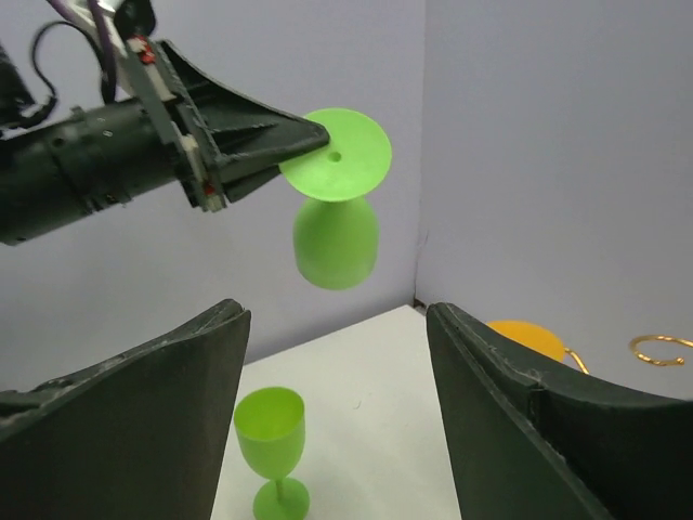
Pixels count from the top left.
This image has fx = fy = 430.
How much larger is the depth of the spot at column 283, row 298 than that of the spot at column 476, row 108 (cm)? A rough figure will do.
12
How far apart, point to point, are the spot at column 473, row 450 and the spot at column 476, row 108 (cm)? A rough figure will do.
73
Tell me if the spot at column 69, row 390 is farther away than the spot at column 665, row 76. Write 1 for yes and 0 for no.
0
